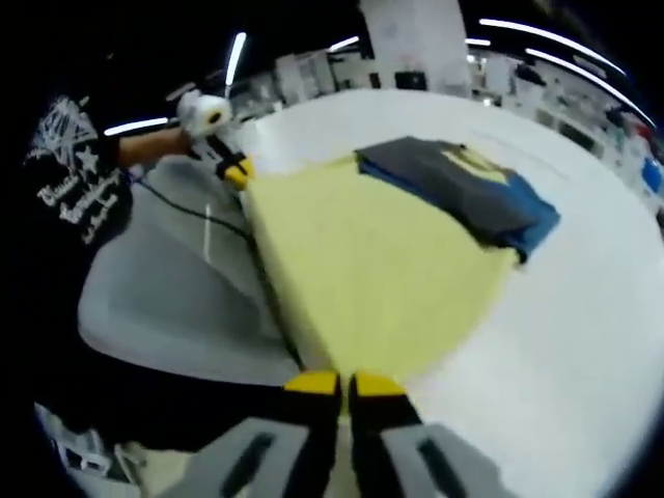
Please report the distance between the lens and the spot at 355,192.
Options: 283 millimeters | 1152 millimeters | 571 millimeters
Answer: 283 millimeters
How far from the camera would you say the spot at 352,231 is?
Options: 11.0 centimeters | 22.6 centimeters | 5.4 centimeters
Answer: 22.6 centimeters
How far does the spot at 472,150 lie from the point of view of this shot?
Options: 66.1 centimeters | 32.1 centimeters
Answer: 32.1 centimeters
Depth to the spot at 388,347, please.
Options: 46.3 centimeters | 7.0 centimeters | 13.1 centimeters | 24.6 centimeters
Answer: 13.1 centimeters
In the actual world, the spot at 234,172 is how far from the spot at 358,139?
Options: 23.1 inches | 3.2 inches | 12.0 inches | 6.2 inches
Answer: 12.0 inches
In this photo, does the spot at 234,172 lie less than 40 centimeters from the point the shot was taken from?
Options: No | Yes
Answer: Yes
